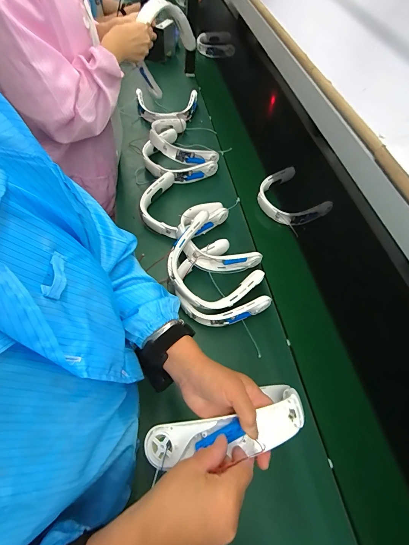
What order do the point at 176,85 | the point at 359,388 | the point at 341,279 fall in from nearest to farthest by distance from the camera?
1. the point at 359,388
2. the point at 341,279
3. the point at 176,85

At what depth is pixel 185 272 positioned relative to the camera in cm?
76.2

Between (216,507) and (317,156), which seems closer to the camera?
(216,507)

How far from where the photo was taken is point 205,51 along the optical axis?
1596mm

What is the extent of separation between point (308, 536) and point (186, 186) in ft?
2.975

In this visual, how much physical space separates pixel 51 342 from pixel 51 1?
66.5 centimetres

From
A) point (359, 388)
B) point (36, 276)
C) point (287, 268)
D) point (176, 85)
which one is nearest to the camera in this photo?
point (36, 276)

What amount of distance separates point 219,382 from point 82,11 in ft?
2.533

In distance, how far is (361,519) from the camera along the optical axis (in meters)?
0.511

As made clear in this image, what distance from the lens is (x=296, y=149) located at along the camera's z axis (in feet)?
6.163

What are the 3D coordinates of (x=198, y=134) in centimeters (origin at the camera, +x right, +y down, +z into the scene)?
(-2.2, -54.5, 114.8)

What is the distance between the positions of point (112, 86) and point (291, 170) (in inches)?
24.25

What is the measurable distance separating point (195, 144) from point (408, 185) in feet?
2.930

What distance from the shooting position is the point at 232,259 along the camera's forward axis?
74.2 centimetres

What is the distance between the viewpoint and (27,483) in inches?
8.07

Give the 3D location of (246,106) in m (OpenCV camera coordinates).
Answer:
(0.313, -1.223, 2.145)

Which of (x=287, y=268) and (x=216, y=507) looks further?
(x=287, y=268)

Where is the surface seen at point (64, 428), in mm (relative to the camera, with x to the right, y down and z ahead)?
(-117, 131, 244)

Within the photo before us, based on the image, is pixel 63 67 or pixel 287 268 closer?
pixel 63 67

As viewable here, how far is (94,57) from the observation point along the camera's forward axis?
620 millimetres

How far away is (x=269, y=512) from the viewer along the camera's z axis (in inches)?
18.99

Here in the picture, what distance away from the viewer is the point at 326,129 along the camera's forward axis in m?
0.468

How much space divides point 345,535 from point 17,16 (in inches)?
40.64
